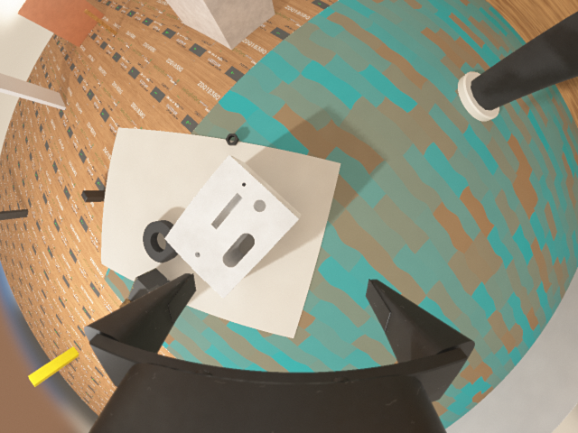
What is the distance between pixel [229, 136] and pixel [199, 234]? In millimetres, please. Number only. 143
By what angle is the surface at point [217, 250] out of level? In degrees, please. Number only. 0
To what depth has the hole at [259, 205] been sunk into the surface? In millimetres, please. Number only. 9
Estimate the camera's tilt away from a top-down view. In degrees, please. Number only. 7
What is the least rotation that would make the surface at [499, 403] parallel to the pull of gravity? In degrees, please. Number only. 0
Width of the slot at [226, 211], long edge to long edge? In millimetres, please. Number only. 9
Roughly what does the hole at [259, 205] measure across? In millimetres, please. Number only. 14
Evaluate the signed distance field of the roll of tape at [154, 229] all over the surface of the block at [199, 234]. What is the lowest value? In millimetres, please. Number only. 17
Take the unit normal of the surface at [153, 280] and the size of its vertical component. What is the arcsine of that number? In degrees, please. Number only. 0
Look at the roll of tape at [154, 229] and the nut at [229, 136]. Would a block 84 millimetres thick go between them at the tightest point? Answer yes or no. yes
